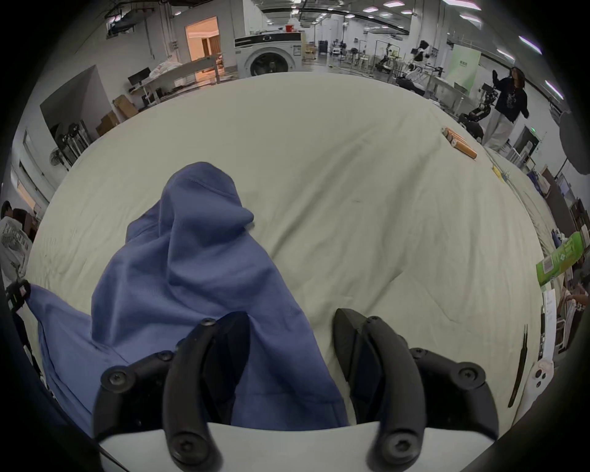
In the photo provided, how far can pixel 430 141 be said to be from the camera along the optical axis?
0.720ft

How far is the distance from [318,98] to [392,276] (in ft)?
1.162

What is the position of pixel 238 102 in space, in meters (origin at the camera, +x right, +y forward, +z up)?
(-0.119, 0.286, 0.284)

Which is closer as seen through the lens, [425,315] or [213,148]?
[425,315]

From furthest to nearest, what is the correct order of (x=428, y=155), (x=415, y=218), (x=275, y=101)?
(x=275, y=101), (x=428, y=155), (x=415, y=218)

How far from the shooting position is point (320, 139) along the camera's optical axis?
0.635ft

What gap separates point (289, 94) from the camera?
0.298 metres

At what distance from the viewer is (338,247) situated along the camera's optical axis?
12.4 cm

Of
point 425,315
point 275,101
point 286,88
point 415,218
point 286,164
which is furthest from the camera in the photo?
point 286,88

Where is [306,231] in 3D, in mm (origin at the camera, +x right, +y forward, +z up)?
(8, 130, 4)

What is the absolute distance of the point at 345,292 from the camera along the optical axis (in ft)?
0.365

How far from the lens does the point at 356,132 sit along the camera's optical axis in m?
0.207

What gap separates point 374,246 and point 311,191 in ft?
0.231

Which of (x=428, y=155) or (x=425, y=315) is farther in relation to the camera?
(x=428, y=155)

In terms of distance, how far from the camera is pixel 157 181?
17.0 centimetres

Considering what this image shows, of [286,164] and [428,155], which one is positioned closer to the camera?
[286,164]

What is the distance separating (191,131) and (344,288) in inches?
12.63

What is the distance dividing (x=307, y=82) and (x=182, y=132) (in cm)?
36.8

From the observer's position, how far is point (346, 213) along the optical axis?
138 millimetres

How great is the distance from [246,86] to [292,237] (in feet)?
1.699

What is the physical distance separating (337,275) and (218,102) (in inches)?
17.15

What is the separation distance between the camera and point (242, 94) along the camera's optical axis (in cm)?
32.1

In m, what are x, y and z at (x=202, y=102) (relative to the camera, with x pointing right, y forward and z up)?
(-0.242, 0.323, 0.347)
